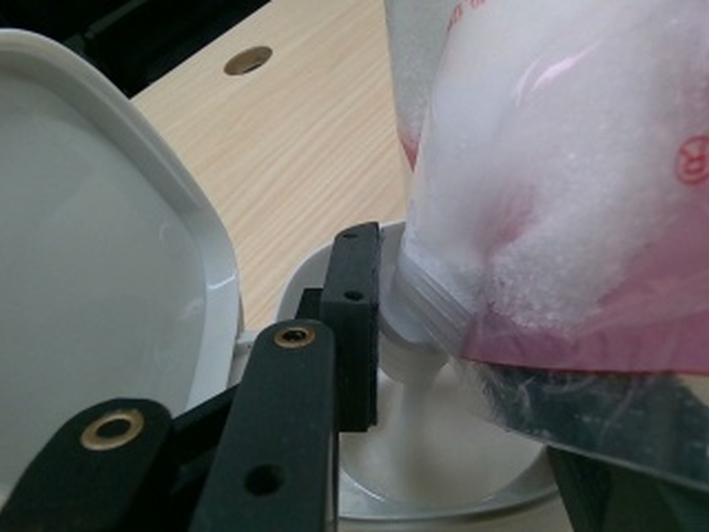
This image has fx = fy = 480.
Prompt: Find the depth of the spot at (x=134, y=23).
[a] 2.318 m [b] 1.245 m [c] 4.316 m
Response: b

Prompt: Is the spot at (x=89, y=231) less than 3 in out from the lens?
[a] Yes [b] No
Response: b

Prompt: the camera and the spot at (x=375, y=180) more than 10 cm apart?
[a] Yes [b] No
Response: a

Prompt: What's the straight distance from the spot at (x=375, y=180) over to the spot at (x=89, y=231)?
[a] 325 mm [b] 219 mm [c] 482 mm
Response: b

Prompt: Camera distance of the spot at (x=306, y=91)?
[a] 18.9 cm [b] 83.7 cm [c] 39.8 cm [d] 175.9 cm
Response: c

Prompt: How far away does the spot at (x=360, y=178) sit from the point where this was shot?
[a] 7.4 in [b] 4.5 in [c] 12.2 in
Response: c

